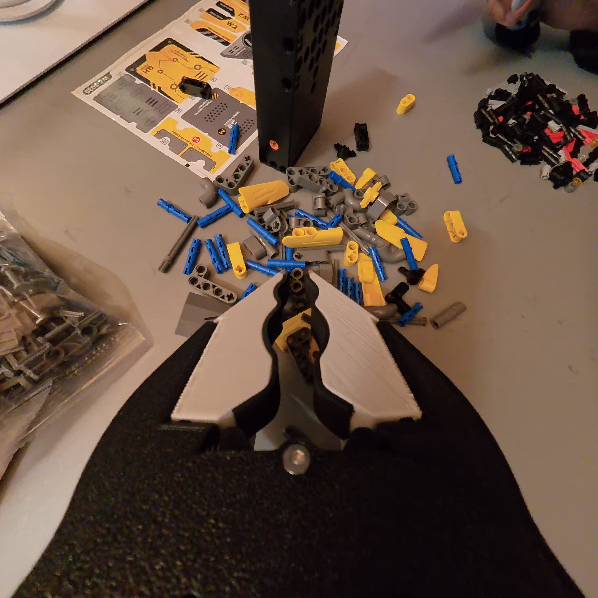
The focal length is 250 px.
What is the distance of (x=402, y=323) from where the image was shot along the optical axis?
0.154 meters

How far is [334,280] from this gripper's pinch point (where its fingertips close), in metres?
0.025

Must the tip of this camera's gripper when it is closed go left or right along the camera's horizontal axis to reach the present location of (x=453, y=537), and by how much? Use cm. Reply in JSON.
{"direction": "right", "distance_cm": 2.6}

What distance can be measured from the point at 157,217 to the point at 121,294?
0.056 m

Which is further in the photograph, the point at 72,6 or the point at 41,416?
the point at 72,6

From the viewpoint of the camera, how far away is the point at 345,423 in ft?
0.228

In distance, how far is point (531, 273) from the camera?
0.589ft

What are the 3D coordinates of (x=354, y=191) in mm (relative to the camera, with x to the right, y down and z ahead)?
(39, -76, 177)

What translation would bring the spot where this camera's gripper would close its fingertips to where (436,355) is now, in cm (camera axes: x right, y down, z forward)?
(8.7, 5.0, 0.5)

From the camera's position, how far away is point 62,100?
0.185m

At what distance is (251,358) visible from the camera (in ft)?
0.262

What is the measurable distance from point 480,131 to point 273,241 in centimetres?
20.9

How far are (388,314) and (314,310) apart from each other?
7.0 centimetres

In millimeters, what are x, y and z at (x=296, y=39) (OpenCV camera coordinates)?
(-1, -113, 109)

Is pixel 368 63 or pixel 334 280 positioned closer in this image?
pixel 334 280

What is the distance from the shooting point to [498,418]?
15.0cm

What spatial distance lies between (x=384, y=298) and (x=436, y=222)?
0.246ft

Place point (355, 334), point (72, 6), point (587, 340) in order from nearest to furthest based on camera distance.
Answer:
point (355, 334), point (587, 340), point (72, 6)

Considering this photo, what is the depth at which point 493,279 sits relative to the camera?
0.176 m

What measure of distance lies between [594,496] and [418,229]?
18.6 centimetres

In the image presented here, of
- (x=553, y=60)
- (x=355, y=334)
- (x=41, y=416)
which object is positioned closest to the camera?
(x=355, y=334)

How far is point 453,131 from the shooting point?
0.210m

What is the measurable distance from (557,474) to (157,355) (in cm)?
24.0

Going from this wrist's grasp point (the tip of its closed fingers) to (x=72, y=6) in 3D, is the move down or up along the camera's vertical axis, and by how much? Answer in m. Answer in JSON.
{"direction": "up", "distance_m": 0.226}

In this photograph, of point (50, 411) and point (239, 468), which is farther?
point (50, 411)

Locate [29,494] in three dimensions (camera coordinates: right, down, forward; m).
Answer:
(-0.130, 0.094, 0.121)

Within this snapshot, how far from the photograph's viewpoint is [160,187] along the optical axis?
173 mm
